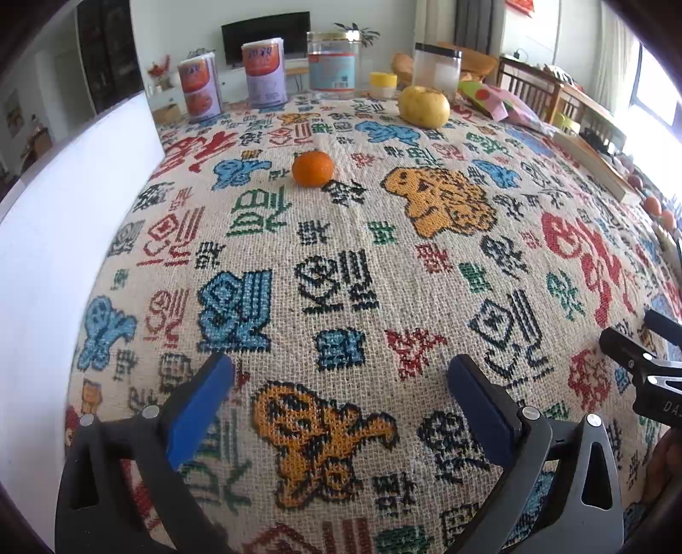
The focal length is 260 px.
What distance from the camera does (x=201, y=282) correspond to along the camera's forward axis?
0.453 feet

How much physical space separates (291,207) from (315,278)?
0.216 ft

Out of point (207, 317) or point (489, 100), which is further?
point (489, 100)

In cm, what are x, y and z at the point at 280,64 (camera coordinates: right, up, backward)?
(-8.5, 32.5, -28.7)

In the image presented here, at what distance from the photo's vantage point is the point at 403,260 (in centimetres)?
14.6

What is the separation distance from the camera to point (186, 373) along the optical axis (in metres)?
0.107

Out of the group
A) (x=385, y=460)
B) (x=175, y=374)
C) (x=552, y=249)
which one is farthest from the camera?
(x=552, y=249)

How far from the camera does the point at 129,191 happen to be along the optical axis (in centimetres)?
18.7

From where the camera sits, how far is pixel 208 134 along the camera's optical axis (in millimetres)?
285

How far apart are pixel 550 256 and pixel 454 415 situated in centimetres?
14.2

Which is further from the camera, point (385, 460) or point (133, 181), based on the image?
point (133, 181)

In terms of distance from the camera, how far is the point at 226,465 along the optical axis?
0.271 feet

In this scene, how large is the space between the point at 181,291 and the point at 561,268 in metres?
0.255

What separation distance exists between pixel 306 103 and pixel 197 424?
419mm

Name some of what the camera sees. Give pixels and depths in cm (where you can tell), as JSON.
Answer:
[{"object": "white box", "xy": [56, 239]}, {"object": "apple", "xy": [424, 107], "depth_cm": 24.8}, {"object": "cloth", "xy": [341, 277], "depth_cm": 13.8}, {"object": "jars", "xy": [333, 62], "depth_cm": 29.5}, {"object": "orange", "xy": [312, 168], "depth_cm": 17.6}]

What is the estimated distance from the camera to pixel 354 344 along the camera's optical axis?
0.116 metres

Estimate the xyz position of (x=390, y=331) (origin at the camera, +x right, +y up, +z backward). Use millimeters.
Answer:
(25, -23, -119)

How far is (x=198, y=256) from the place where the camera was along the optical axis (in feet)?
0.494
